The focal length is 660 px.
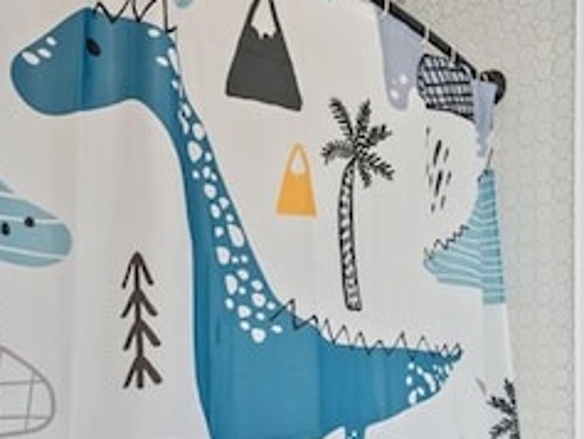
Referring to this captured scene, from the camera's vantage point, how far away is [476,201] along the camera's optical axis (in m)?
1.70

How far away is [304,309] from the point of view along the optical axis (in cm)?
125

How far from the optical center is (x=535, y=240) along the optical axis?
1.79 m

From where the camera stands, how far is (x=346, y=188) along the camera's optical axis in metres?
1.36

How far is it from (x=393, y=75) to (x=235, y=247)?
0.60 m

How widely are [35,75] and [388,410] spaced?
829 mm

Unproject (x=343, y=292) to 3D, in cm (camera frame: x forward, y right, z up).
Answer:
(132, 10, -14)

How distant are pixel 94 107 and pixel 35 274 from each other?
25 cm

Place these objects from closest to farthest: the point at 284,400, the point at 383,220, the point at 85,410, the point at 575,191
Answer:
the point at 85,410 < the point at 284,400 < the point at 383,220 < the point at 575,191

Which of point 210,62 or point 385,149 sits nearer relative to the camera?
point 210,62

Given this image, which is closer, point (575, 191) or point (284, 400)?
point (284, 400)

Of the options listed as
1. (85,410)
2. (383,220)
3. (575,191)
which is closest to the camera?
(85,410)

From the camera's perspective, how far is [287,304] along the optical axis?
1.23 metres

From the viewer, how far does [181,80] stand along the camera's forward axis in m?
1.16

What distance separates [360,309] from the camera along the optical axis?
4.42 feet

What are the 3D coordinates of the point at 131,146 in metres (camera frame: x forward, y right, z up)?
(1.09, -0.21, 0.09)

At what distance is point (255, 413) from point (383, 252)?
45 cm

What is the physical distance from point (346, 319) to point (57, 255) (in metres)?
0.53

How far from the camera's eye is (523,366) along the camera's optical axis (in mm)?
1775

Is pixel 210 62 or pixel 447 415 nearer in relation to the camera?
pixel 210 62

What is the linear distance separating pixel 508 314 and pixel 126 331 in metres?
1.16

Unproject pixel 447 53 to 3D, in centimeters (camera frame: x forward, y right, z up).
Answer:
(172, 40, 42)

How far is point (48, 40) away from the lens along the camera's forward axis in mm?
1049
